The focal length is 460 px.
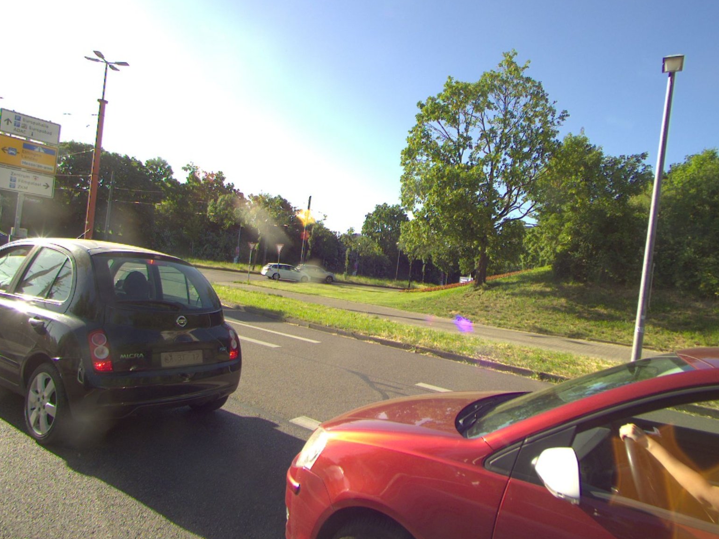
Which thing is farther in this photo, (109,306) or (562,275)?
(562,275)

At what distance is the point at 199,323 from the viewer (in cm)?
403

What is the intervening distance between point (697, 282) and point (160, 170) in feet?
239

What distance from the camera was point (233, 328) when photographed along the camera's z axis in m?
4.52

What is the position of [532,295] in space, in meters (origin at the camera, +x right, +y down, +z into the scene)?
(7.82, 1.13, 20.76)

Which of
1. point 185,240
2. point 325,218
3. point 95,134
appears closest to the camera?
point 95,134

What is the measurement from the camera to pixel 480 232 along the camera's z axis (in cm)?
2210

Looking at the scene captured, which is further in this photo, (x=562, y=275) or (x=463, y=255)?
(x=463, y=255)

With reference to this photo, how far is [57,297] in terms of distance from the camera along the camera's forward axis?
417 cm

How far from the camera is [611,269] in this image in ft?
63.7

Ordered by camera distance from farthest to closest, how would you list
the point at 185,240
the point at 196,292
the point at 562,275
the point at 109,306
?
the point at 185,240 → the point at 562,275 → the point at 196,292 → the point at 109,306

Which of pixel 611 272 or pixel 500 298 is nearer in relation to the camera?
pixel 611 272

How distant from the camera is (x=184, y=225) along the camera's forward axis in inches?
2957

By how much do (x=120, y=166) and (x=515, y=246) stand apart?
6066 cm

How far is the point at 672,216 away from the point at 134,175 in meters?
63.9

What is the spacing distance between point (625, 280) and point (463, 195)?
784cm

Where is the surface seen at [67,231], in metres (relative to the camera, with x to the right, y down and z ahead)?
(-41.30, -5.20, 65.87)

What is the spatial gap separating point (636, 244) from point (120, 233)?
72293mm

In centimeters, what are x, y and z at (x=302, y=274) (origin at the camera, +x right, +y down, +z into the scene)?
(-526, 48, 4269)

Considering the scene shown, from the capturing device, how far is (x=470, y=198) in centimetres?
2262

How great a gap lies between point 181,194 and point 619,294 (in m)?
72.1

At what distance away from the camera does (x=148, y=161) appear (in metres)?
74.7

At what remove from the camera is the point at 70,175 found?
70696 millimetres
